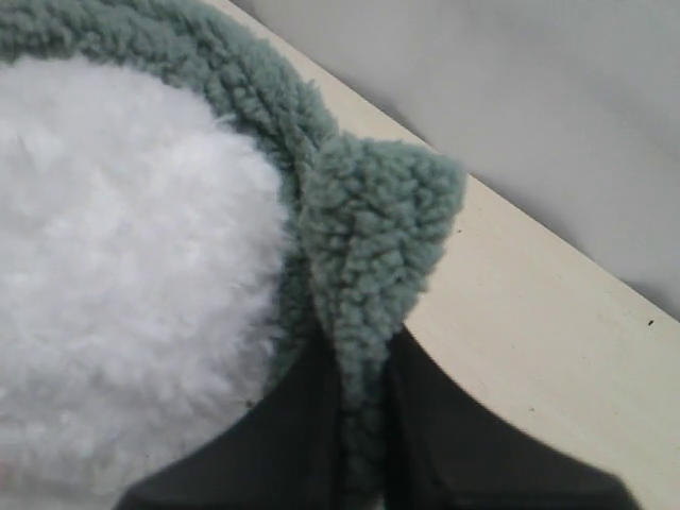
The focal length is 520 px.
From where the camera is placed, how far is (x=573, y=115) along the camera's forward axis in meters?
0.376

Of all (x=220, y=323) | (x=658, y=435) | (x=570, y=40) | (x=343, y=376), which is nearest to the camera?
(x=343, y=376)

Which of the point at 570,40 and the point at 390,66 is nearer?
the point at 570,40

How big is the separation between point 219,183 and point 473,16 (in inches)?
10.89

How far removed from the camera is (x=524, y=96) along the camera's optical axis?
381mm

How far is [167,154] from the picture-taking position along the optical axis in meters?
0.151

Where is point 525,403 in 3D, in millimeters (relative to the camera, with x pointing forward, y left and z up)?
(367, -130, -118)

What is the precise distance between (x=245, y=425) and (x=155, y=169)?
9.8 centimetres

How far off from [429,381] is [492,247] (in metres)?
0.364

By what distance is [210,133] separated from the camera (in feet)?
0.499

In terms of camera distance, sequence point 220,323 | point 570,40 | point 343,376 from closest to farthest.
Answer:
point 343,376 < point 220,323 < point 570,40

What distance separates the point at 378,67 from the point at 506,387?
10.12 inches

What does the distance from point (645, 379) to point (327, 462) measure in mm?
454

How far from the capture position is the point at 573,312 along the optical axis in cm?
43.4

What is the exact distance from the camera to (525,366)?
0.384 meters

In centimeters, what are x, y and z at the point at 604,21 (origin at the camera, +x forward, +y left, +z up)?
(32.8, -16.5, 13.1)

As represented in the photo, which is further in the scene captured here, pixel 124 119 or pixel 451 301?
pixel 451 301

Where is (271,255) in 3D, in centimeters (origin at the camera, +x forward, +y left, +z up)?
(15.0, 1.9, -0.6)

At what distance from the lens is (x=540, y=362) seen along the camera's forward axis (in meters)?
0.392

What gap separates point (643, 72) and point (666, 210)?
115 millimetres

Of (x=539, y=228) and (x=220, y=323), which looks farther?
(x=539, y=228)

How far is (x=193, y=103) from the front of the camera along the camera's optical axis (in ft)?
0.502

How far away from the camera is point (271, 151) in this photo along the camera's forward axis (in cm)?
15.2
